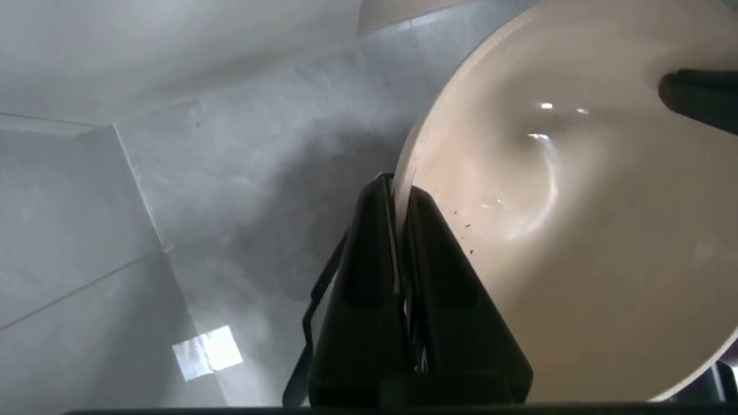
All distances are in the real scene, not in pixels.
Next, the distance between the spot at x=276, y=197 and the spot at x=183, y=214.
Best guess: 17.0 centimeters.
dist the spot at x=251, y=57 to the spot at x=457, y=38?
Around 38.0 centimeters, point to point.
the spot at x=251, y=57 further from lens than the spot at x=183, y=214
no
